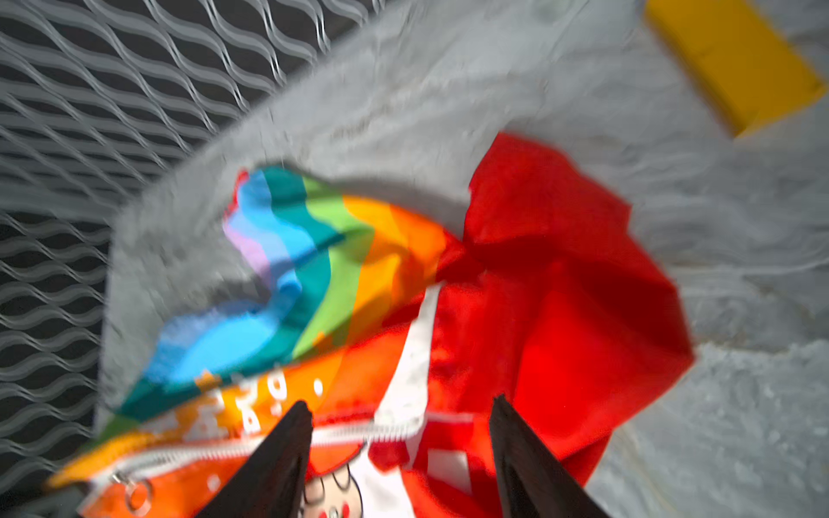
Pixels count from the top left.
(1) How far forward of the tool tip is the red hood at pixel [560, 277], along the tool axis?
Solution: Approx. 5.9 cm.
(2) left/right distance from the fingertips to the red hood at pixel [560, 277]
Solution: My estimate is 8.1 cm to the right.
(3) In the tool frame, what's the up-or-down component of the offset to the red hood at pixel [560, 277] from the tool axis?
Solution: Around 1.3 cm up, I think.
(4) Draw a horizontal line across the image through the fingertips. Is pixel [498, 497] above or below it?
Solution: In the image, pixel [498, 497] is below the fingertips.
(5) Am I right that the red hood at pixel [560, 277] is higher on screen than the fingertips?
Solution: Yes.
